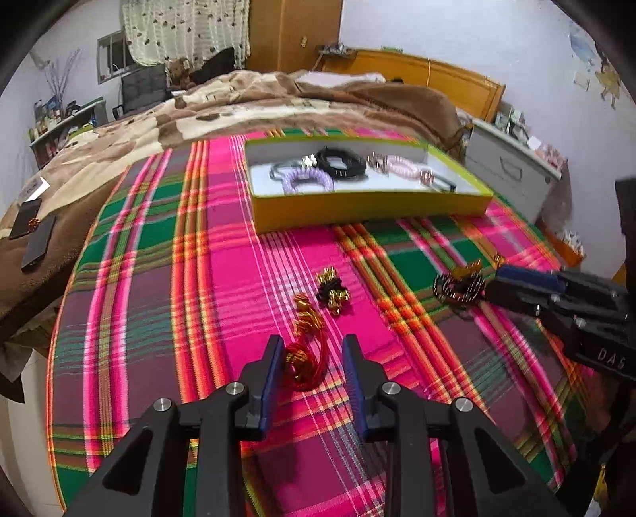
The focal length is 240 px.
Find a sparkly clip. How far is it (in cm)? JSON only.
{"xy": [332, 295], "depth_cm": 14.5}
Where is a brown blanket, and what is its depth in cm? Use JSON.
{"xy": [237, 103], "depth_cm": 81.1}
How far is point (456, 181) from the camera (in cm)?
28.8
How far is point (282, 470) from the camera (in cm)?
8.7
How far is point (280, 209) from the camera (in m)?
0.177
